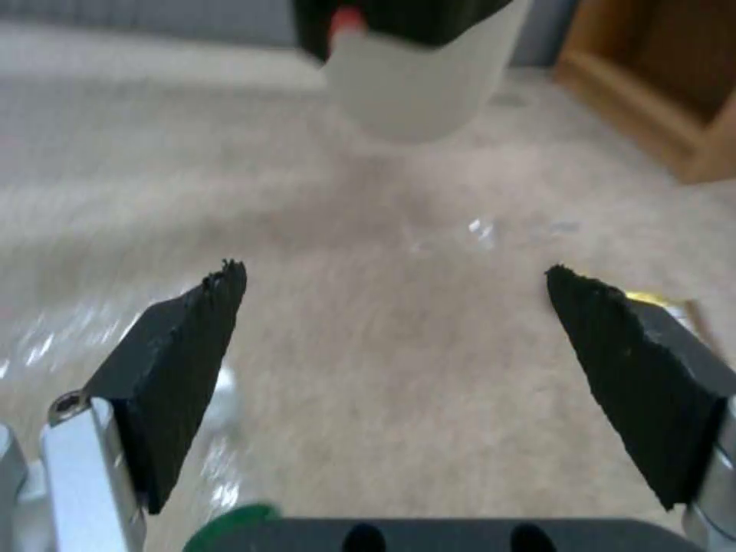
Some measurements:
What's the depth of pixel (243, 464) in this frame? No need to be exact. 277 millimeters
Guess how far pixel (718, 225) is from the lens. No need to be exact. 679 millimeters
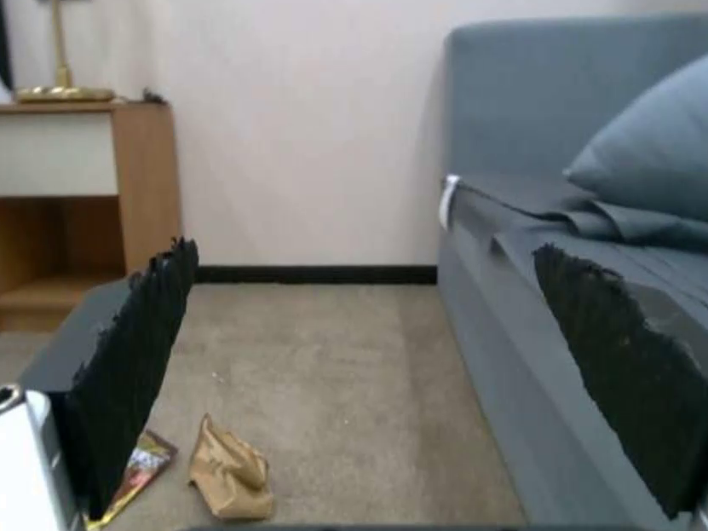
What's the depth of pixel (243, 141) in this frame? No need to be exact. 1270 millimeters
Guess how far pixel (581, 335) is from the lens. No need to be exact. 108 millimeters
